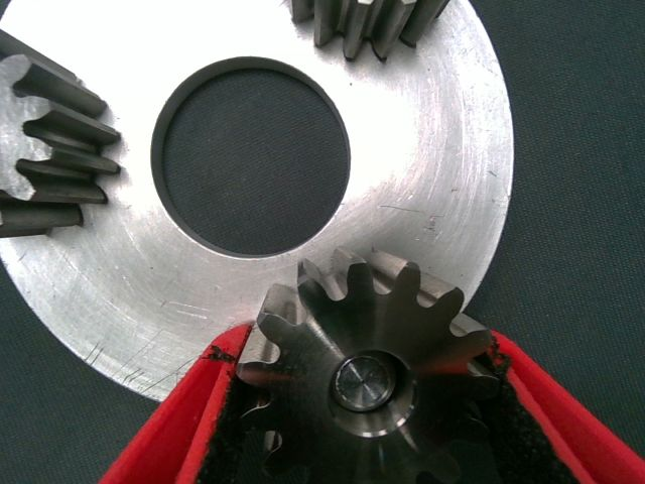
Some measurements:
1. Distance of the dark steel gear located at x=368, y=374 from the lens?
a: 0.07 m
b: 0.15 m
c: 0.05 m
d: 0.11 m
a
2. At what distance from the camera does the spot at x=82, y=401 appear?
a: 0.18 m
b: 0.11 m
b
3. Could you estimate how far the spot at x=84, y=84 is from the camera?
a: 0.05 m
b: 0.02 m
c: 0.19 m
d: 0.09 m
d
4. Checking: how far is the dark steel gear located at x=368, y=374 from the spot at x=82, y=401?
a: 0.09 m
b: 0.04 m
a
5. Give me the depth of the spot at x=67, y=442.
a: 0.06 m
b: 0.11 m
c: 0.03 m
b
6. I'd like the distance from the camera to the spot at x=592, y=209.
a: 0.07 m
b: 0.11 m
b
7. What's the depth to the spot at x=470, y=293?
a: 0.11 m
b: 0.49 m
c: 0.23 m
d: 0.05 m
a
8. Distance, the spot at x=50, y=227 to the spot at x=130, y=320 (m)? Roughly is fine.
0.03 m
